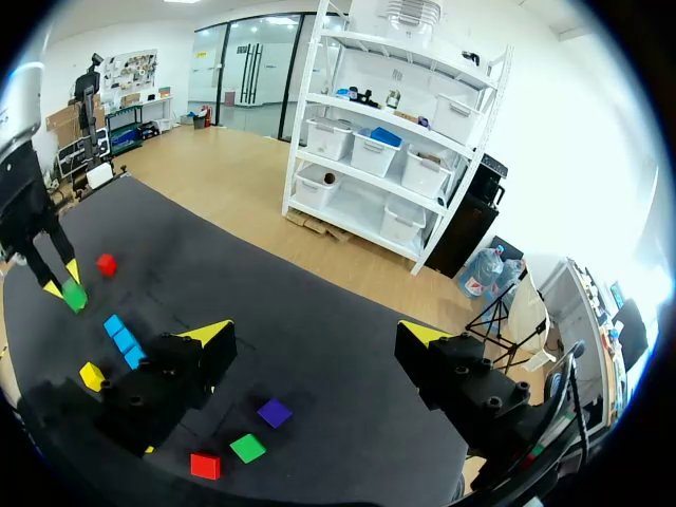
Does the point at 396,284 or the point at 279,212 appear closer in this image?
the point at 396,284

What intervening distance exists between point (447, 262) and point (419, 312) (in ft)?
1.67

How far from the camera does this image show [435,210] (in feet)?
4.08

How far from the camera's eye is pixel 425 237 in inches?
63.01

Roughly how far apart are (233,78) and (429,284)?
391.5cm

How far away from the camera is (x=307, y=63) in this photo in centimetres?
102.4

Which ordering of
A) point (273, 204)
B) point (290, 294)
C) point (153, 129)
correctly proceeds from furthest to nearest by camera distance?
point (153, 129) → point (273, 204) → point (290, 294)

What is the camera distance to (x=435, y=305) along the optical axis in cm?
136.3

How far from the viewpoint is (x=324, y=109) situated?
1.54 m

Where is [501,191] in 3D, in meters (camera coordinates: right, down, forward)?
(1.273, -0.392, 1.194)

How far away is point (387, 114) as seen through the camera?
1.07 metres

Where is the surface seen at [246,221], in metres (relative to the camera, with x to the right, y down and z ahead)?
(-0.586, -0.190, 1.623)

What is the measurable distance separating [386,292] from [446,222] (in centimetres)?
59.2

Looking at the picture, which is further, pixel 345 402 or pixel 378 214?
pixel 378 214

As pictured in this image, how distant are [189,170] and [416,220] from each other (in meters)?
2.27

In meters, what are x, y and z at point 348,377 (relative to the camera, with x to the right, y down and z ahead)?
(0.035, 0.193, 0.286)

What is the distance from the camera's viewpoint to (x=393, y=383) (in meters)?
0.28

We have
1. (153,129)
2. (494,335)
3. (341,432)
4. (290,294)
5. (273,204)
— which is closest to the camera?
(341,432)

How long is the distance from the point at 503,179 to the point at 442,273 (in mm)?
924

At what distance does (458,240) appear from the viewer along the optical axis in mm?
1406

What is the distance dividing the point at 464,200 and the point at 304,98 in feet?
4.02

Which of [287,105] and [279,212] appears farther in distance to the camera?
[287,105]

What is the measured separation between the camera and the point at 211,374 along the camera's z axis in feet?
0.23
